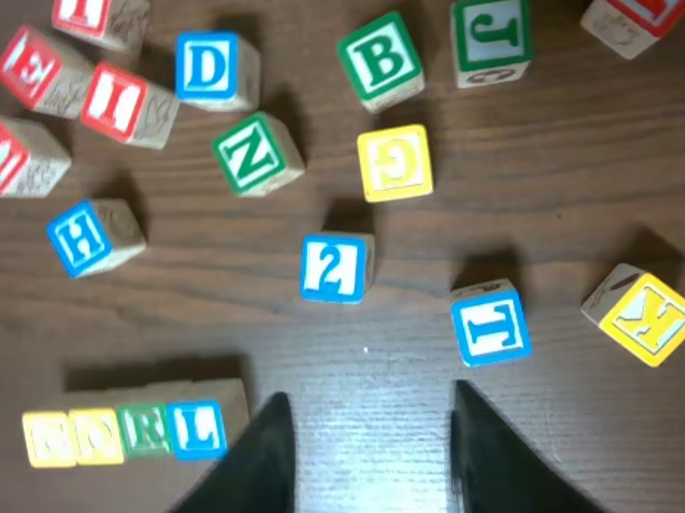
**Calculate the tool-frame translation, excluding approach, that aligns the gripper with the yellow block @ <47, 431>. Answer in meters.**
You'd move 0.169 meters left and 0.124 meters down.

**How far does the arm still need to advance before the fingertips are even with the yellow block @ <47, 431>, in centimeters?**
About 12.0 centimeters.

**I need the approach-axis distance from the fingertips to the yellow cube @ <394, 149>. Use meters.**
0.136 meters.

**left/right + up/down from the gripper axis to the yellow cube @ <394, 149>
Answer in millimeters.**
Shift 15 millimeters right and 26 millimeters up.

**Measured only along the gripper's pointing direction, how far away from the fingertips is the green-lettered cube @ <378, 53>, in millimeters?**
I'd say 151 millimeters.

